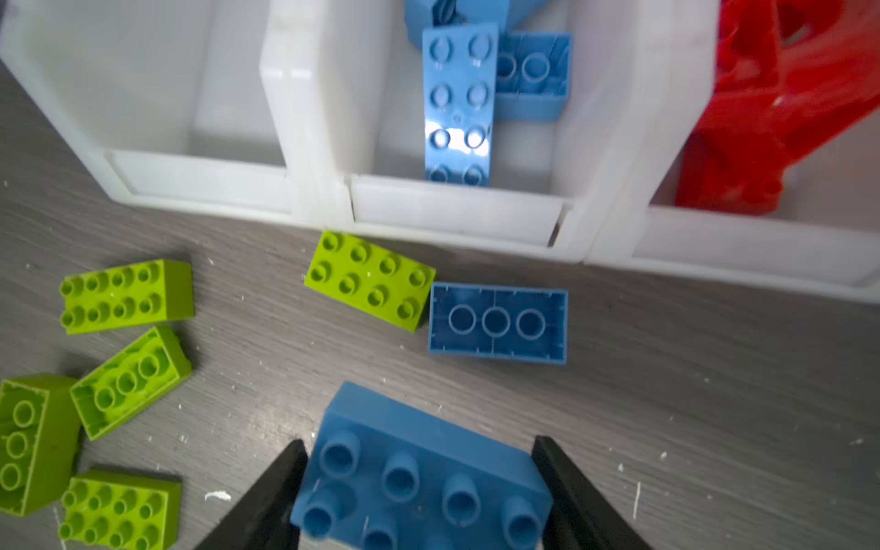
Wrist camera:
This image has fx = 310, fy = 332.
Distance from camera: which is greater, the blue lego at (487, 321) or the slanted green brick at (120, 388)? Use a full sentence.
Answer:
Between the blue lego at (487, 321) and the slanted green brick at (120, 388), the object deeper in the scene is the slanted green brick.
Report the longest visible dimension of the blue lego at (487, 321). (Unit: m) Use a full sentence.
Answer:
In real life, the blue lego at (487, 321) is about 0.064 m long.
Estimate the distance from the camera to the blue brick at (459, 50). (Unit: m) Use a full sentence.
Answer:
From the viewpoint of this photo, the blue brick at (459, 50) is 0.128 m away.
